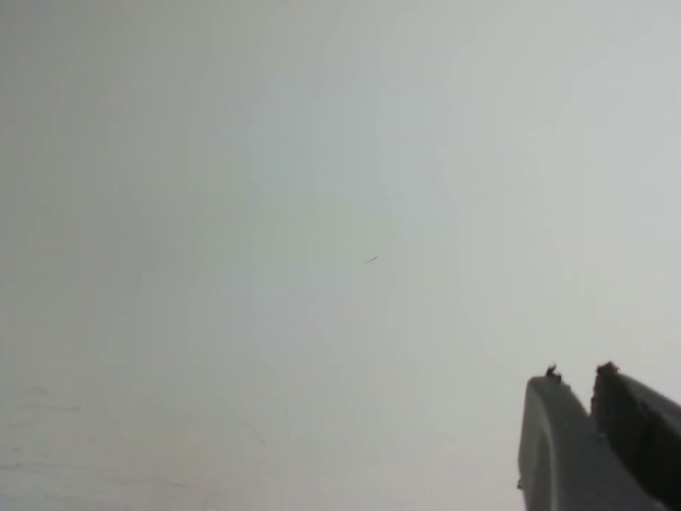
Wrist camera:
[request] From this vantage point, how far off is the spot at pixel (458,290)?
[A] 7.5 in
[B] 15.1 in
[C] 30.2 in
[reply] C
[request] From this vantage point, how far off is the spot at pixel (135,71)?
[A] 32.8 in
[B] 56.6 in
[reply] A
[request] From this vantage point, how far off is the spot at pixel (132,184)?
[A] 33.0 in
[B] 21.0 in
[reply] A
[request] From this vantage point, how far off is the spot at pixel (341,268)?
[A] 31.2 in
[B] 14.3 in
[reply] A
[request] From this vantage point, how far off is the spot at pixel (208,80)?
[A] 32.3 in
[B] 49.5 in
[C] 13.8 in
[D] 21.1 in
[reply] A
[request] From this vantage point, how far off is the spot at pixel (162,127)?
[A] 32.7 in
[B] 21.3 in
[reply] A
